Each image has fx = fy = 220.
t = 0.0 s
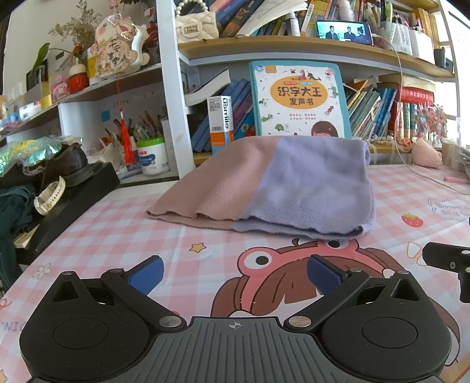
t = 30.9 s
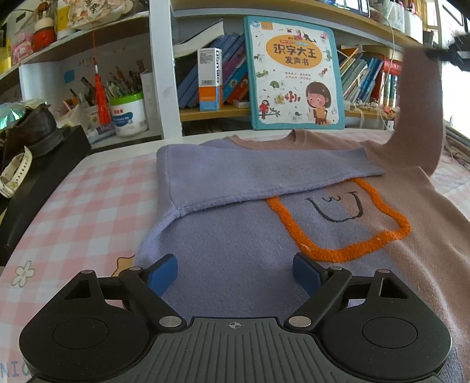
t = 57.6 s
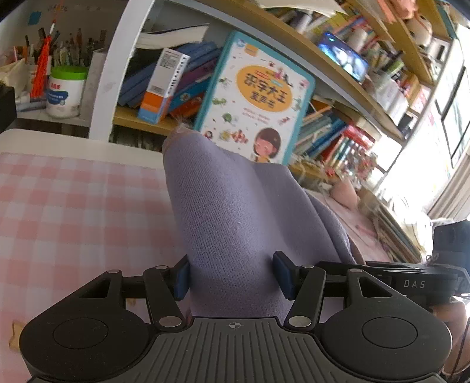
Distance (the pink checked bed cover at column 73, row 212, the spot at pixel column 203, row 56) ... 382 mm.
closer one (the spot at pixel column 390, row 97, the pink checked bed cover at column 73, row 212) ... The pink checked bed cover at column 73, row 212.
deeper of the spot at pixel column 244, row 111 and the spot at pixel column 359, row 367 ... The spot at pixel column 244, row 111.
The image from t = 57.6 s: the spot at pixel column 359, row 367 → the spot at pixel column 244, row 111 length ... 447 mm.
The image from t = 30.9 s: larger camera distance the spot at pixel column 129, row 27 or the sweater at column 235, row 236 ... The spot at pixel column 129, row 27.
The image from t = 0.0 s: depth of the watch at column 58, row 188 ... 366 mm.
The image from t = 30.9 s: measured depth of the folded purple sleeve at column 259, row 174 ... 274 mm.
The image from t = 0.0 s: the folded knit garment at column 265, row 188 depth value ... 362 mm.
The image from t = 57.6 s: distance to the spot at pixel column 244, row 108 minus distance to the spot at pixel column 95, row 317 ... 377 mm.
